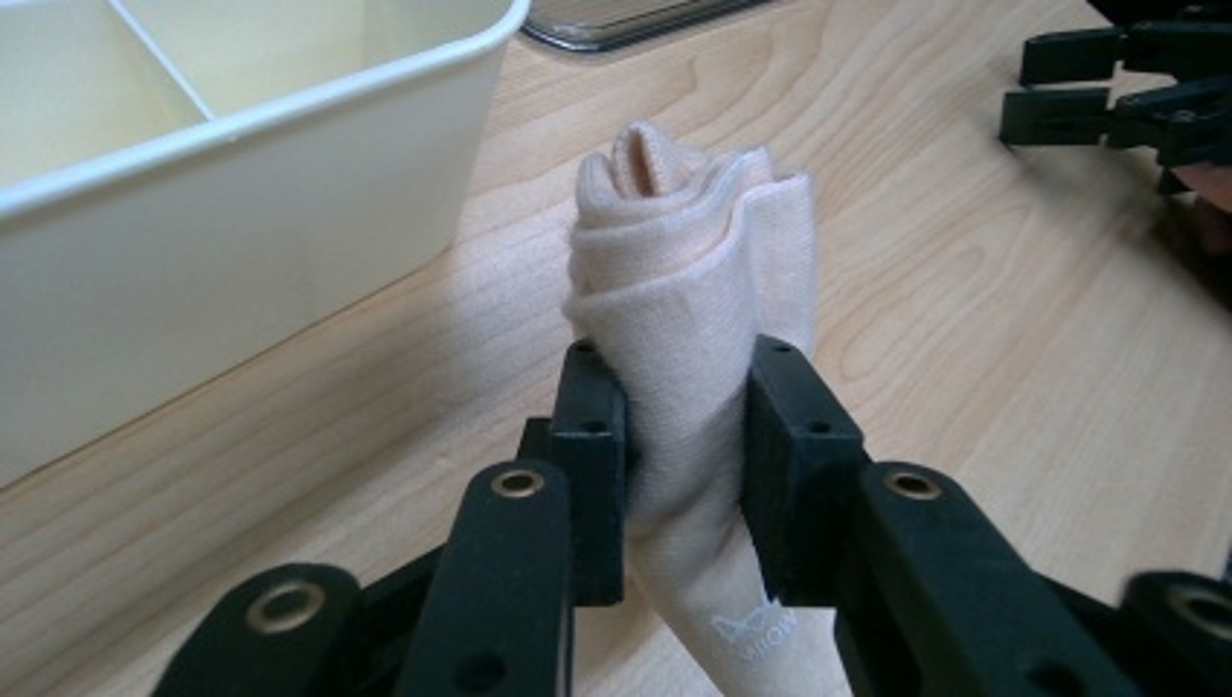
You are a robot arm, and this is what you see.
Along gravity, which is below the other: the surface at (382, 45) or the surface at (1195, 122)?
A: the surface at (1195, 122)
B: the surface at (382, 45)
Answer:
B
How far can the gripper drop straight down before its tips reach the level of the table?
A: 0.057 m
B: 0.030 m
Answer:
A
